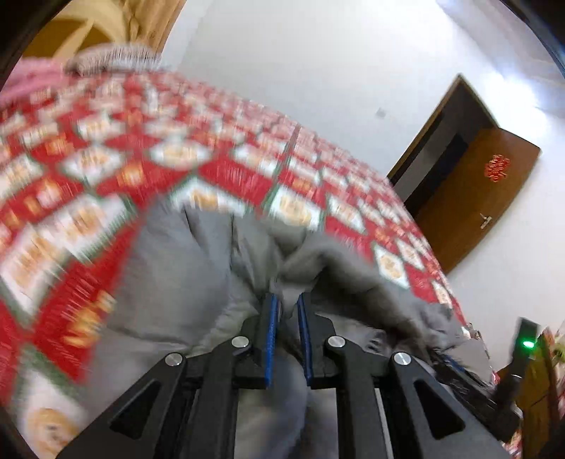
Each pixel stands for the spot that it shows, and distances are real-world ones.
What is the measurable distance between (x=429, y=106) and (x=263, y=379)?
2327mm

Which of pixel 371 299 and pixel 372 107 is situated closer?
pixel 371 299

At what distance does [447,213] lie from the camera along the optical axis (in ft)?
6.306

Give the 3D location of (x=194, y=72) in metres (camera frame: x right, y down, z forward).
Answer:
(-0.780, -1.495, 1.347)

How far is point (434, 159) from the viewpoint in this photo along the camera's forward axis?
9.812ft

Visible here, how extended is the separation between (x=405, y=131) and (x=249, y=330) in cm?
218.9

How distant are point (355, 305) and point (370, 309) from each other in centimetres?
1.4

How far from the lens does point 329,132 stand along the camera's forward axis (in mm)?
1704

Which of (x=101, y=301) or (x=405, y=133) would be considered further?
(x=405, y=133)

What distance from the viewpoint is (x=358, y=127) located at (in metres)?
1.647

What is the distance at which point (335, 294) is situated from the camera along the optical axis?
0.529 ft

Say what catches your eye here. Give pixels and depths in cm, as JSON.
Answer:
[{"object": "grey padded jacket", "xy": [177, 290], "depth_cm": 9.2}]

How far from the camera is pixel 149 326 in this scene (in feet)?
0.255

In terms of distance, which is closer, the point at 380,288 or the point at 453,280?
the point at 380,288

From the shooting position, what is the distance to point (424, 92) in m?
1.327

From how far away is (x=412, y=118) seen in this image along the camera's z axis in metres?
1.512

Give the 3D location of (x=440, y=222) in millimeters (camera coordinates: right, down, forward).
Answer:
(1762, -233, 1991)

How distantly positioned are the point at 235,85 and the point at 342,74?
897 millimetres
